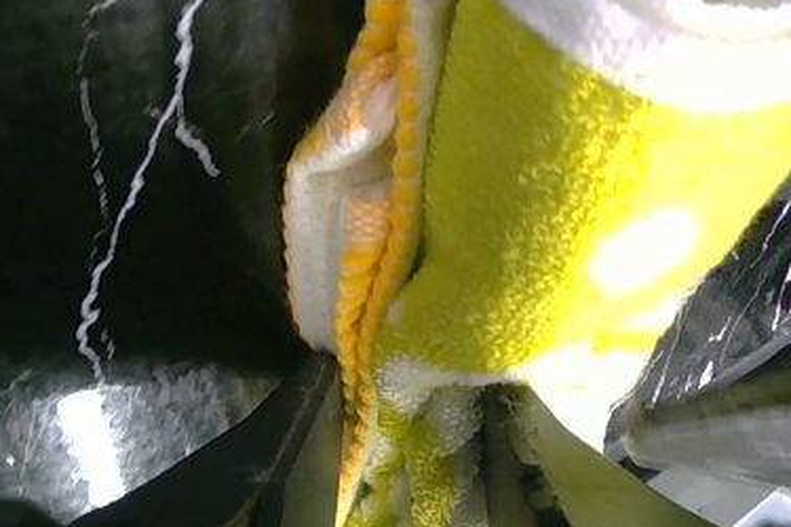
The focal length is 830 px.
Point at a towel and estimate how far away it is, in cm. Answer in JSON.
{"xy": [600, 60], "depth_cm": 8.4}
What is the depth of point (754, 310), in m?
0.291
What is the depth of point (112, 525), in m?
0.072
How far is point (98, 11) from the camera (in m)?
0.093
